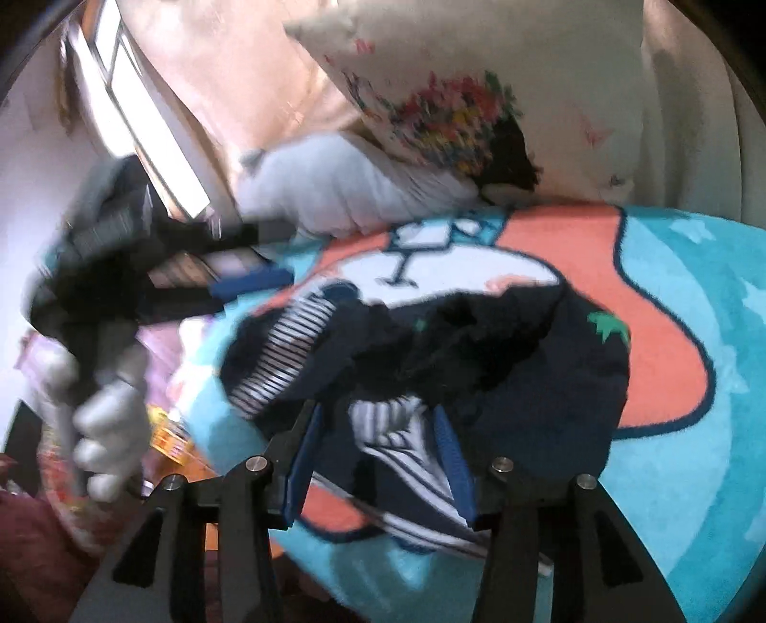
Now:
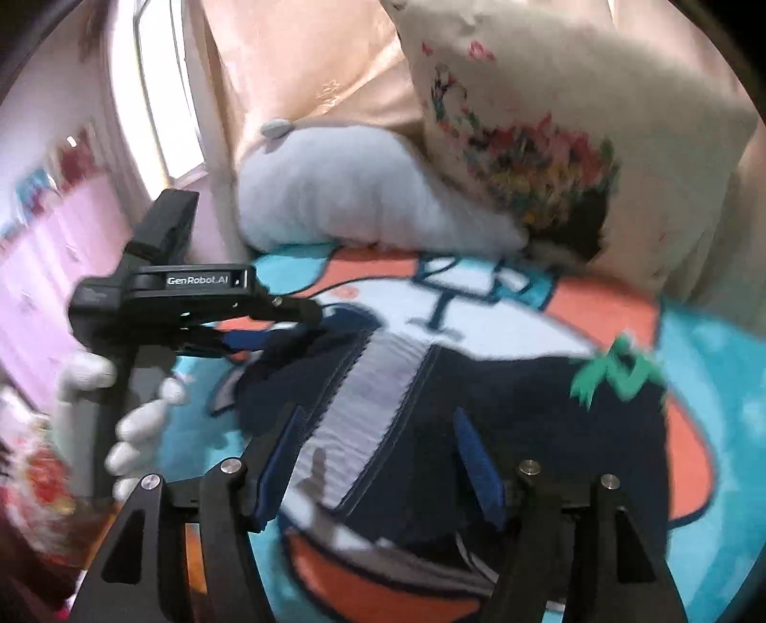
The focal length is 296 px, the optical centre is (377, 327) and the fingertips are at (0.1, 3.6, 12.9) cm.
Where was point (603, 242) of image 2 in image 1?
[535, 166]
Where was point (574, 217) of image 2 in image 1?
[496, 152]
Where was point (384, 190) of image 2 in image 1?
[341, 182]
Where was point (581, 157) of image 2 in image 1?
[475, 98]
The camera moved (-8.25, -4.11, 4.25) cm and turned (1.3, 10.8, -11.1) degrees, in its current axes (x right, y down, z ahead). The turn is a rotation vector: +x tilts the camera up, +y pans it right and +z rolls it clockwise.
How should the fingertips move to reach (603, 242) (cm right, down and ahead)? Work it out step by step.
Match in image 1: (535, 166)
Lens distortion: too large to triangulate
Depth by eye ≈ 21.5 cm
Right of the camera ≈ 22.0 cm
Down from the camera ≈ -8.3 cm
Offset = (right, down, depth) - fingertips = (22.0, -8.3, 21.5) - (0.1, 3.6, 12.9) = (21.9, -11.9, 8.6) cm
Between the fingers? no
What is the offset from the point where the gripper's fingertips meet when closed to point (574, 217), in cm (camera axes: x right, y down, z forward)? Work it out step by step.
Match in image 1: (496, 152)
Lens distortion: too large to triangulate
Depth by eye ≈ 21.8 cm
Right of the camera ≈ 18.6 cm
Down from the camera ≈ -10.3 cm
Offset = (right, down, depth) - fingertips = (18.6, -10.3, 21.8) - (0.1, 3.6, 12.9) = (18.5, -13.9, 8.9) cm
Between the fingers? no
